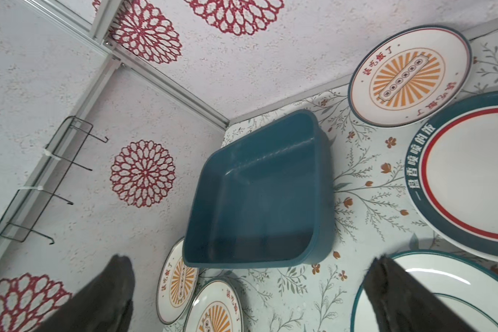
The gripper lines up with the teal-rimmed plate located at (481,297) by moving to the right.
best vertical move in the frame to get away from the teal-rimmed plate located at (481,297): up
